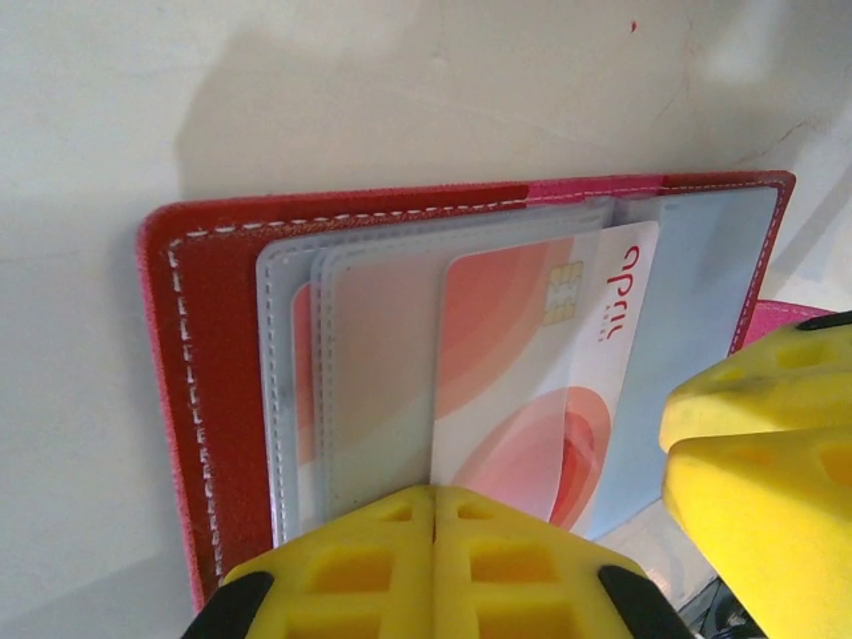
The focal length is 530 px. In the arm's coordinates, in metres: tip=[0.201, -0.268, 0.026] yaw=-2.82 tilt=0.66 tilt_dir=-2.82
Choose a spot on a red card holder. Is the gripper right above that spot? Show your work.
Red card holder: pixel (200, 400)
Going straight down, the gripper lands at: (404, 483)
Offset right in the picture ≈ -0.033 m
Offset up in the picture ≈ 0.035 m
Picture right, in the arm's axes = (cos(yaw), sin(yaw)) = (cos(-2.82), sin(-2.82)) = (-0.949, -0.316)
Picture up, in the arm's axes = (-sin(yaw), cos(yaw)) = (0.316, -0.949)
Move = offset right * picture right + offset up * picture up = -0.033 * (-0.949, -0.316) + 0.035 * (0.316, -0.949) = (0.042, -0.023) m
Goal = tip + move = (0.201, -0.268) + (0.042, -0.023) = (0.243, -0.291) m
Distance to move = sqrt(0.042^2 + (-0.023)^2) = 0.048 m
Lined up (within 0.02 m)? 0.048 >= 0.02, so no
